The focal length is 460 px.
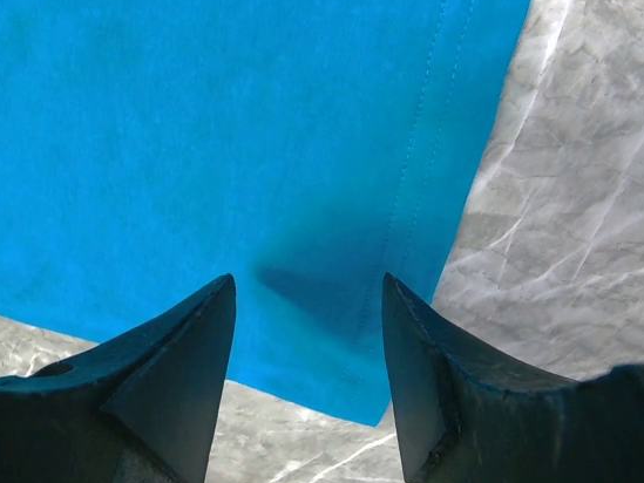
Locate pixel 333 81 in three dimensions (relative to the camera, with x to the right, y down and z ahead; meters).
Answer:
(0.003, -0.045, 0.127)

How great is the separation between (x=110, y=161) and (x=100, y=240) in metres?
0.033

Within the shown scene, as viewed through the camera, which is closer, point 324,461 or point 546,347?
point 546,347

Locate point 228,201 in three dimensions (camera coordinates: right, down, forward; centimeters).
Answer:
(-3.1, -1.3, 15.1)

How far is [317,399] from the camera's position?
193 millimetres

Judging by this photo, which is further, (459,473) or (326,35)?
(326,35)

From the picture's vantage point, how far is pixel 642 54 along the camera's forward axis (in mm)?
113

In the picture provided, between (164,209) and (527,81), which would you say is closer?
(527,81)

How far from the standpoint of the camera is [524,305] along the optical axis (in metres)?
0.156

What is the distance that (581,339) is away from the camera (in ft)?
0.523

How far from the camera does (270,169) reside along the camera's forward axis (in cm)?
14.3

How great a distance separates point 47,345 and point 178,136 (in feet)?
0.404

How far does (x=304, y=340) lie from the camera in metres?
0.177

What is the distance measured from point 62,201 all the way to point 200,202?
5.1 centimetres

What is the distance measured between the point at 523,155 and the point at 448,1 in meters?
0.047

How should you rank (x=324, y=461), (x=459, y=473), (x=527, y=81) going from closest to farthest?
(x=459, y=473), (x=527, y=81), (x=324, y=461)

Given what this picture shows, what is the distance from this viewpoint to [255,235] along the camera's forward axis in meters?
0.156

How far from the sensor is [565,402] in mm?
41

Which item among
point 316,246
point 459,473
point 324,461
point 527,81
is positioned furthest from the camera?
point 324,461

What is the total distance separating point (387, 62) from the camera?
0.123 metres

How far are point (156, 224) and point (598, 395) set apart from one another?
14.8 cm

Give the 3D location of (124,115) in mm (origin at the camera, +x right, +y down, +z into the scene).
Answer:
(-61, -39, 141)

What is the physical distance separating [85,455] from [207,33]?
4.22 inches
